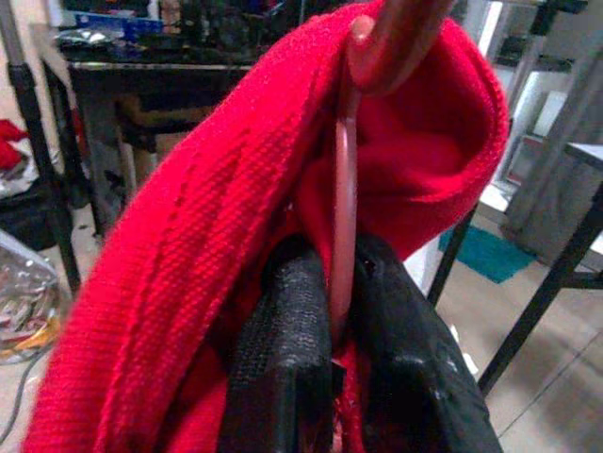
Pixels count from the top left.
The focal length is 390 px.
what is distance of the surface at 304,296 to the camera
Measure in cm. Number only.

6.7

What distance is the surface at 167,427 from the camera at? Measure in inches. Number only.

2.9

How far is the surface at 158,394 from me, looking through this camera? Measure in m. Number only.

0.069

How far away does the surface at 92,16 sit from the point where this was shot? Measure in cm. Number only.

113.9

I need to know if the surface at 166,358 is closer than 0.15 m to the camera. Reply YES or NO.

YES

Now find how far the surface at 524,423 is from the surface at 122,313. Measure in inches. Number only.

48.1

